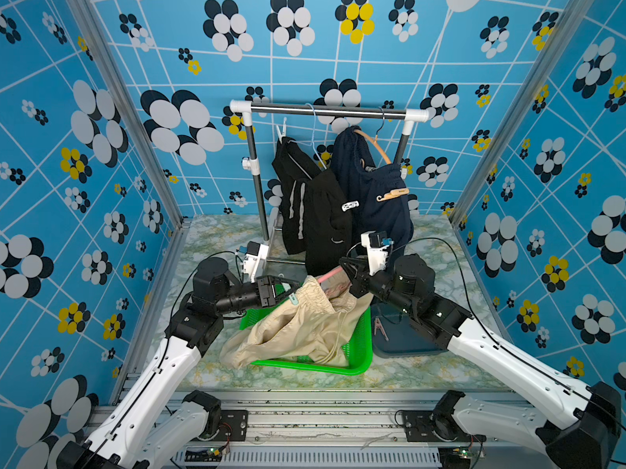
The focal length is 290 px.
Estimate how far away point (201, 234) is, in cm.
118.4
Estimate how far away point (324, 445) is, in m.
0.729
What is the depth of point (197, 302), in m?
0.550
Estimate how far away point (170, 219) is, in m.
1.227
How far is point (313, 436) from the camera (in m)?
0.739
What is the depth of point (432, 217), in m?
1.238
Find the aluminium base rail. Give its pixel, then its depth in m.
(287, 430), 0.758 m
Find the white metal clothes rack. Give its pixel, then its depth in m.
(251, 163), 0.824 m
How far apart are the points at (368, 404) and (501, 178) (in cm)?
87.1
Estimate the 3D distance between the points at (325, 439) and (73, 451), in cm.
55.6
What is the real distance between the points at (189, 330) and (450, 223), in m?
1.123
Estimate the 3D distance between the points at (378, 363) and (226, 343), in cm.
46.6
